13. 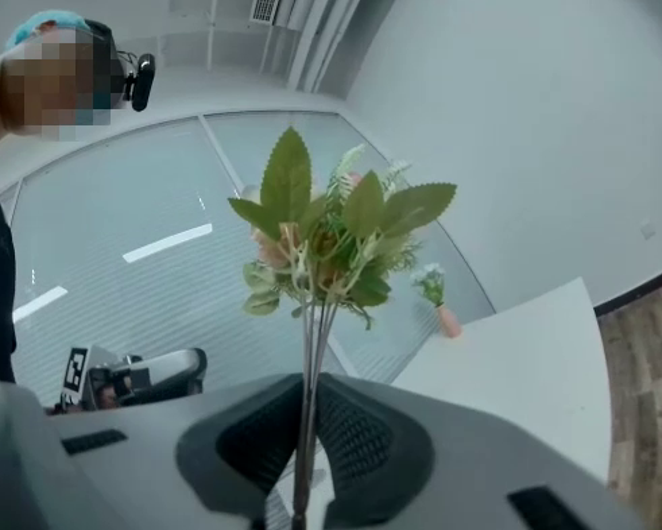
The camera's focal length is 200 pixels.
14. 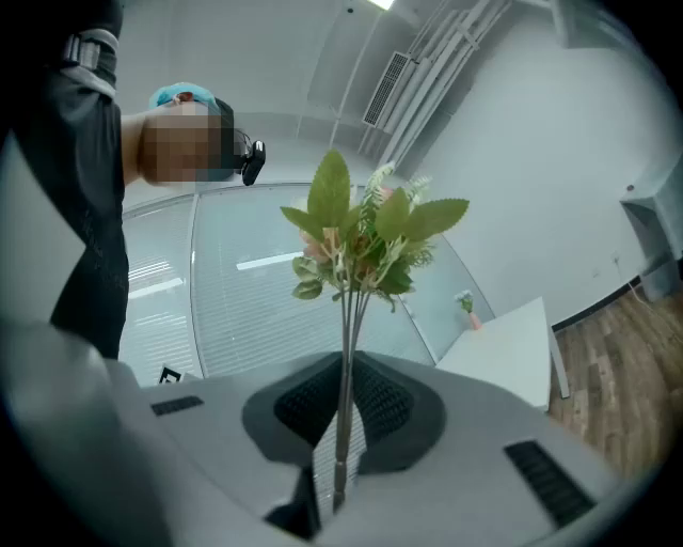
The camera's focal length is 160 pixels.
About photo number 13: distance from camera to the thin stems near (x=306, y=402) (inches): 4
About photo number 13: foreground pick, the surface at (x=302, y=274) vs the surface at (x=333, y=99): surface at (x=302, y=274)
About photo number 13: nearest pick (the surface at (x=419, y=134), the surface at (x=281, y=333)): surface at (x=281, y=333)
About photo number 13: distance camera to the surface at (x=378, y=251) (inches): 5
